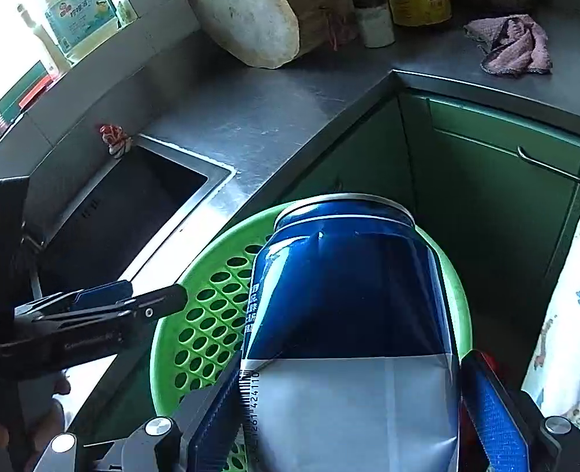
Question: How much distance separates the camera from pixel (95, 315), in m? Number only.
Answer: 0.165

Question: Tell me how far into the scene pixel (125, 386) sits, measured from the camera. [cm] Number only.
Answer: 37.2

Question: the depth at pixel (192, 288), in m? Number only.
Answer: 0.338

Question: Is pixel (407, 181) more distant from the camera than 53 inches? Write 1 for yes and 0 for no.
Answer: 0

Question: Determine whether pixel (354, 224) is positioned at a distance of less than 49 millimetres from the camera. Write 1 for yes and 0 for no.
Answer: 0

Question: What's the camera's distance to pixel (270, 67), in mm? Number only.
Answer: 652

